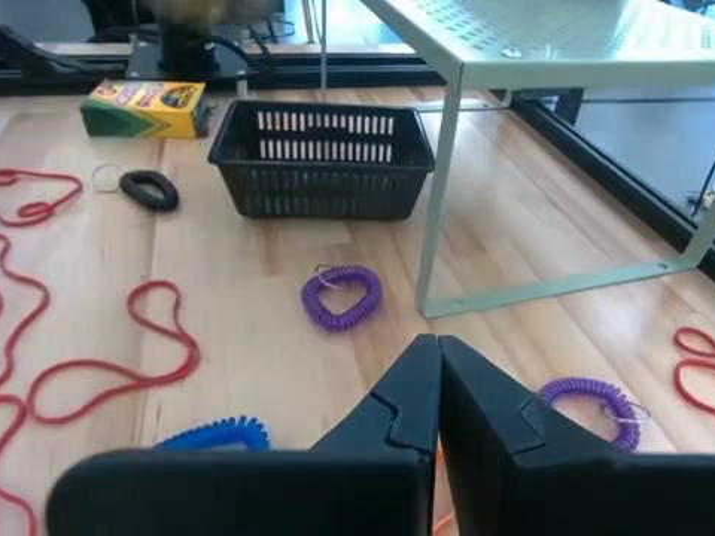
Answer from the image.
When the blue coil at (239, 431) is dragged toward the photo's centre, which side of it leads, right or left?
right

Is the yellow-and-green crayon box at (131, 109) closer to the image's right edge than to its left edge?
no

